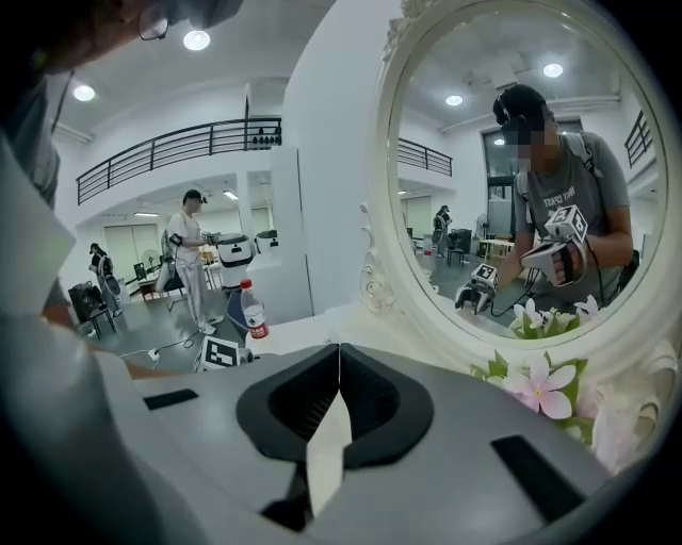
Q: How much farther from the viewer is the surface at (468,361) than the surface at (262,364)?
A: Roughly 118 millimeters.
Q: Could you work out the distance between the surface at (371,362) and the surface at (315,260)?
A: Roughly 1169 millimeters.
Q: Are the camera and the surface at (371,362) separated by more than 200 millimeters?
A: No.
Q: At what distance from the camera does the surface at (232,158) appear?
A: Roughly 2518 millimeters.
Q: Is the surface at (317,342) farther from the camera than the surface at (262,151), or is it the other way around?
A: The surface at (262,151).
